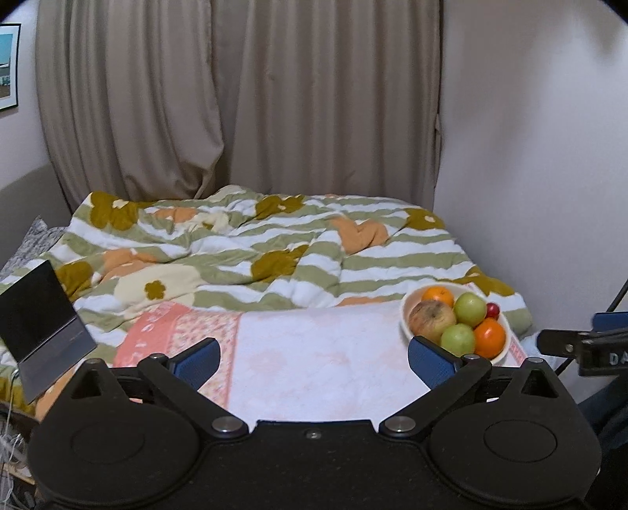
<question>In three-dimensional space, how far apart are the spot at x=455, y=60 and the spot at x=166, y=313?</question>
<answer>1503 mm</answer>
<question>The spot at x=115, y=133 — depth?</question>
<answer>1074 mm</answer>
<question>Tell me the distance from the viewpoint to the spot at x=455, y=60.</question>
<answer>983 mm</answer>
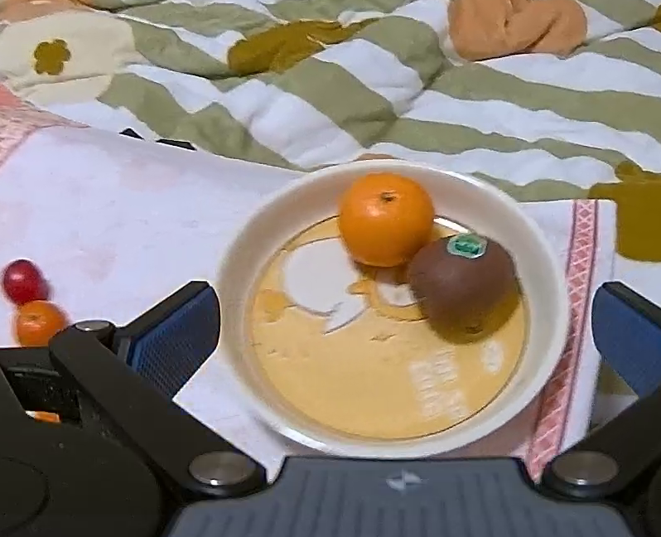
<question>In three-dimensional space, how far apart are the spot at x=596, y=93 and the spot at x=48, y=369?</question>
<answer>802 mm</answer>
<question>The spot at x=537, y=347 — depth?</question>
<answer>323 mm</answer>
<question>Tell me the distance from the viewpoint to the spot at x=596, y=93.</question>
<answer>743 mm</answer>
